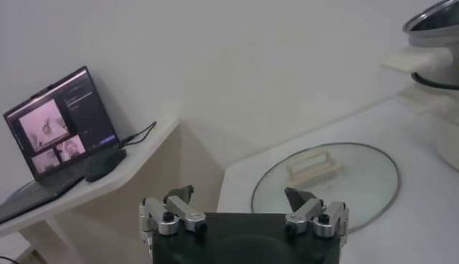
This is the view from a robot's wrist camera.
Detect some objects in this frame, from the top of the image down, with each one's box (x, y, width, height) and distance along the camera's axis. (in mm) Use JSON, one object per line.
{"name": "white cooking pot", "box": [382, 0, 77, 169], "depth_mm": 272}
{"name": "black laptop", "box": [0, 67, 119, 156], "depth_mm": 688}
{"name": "black cable", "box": [411, 72, 48, 18], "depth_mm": 342}
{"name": "black cable", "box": [120, 121, 37, 27], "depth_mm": 682}
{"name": "glass pot lid", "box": [251, 143, 150, 89], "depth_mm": 421}
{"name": "black computer mouse", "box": [84, 149, 43, 33], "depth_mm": 458}

